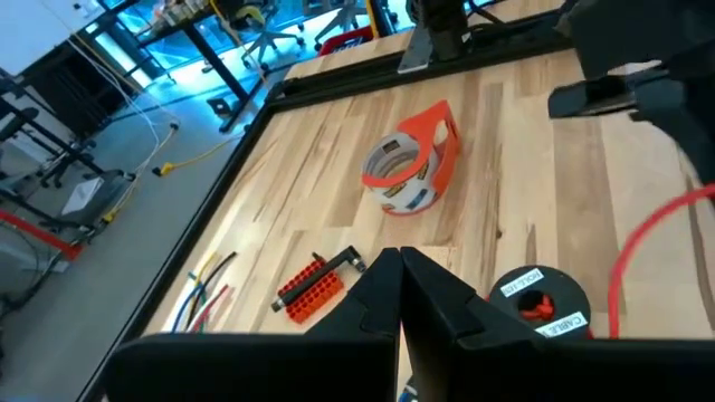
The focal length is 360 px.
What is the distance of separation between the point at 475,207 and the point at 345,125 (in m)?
0.284

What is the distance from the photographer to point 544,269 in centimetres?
27.3

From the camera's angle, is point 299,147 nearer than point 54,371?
Yes

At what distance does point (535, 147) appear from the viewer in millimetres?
393

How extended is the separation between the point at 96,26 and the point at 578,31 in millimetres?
5229

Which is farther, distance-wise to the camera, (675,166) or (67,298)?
(67,298)

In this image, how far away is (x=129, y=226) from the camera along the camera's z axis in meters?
2.679

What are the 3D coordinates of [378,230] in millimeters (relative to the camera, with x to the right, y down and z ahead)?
(20, 30, 416)

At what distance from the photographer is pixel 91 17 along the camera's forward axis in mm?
3928

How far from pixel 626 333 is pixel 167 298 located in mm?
525

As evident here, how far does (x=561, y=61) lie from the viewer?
18.12 inches

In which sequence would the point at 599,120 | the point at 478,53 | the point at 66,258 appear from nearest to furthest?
the point at 599,120 → the point at 478,53 → the point at 66,258

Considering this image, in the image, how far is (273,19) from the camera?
3409 millimetres

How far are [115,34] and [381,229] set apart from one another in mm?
5069

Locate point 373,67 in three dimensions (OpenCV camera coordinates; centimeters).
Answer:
(2.3, -24.2, 63.9)

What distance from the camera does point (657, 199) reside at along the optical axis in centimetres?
30.3

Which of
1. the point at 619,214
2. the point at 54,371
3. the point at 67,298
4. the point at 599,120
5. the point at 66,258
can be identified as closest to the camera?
the point at 619,214

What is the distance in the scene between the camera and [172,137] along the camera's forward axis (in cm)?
340.5

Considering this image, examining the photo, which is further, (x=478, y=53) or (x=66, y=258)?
(x=66, y=258)

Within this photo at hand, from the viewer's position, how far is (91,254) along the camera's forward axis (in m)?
2.659

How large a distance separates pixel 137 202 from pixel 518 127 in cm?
312.2

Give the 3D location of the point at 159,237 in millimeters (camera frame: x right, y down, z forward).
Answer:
(-1335, 218, 2380)

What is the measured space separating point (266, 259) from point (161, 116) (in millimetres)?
4168
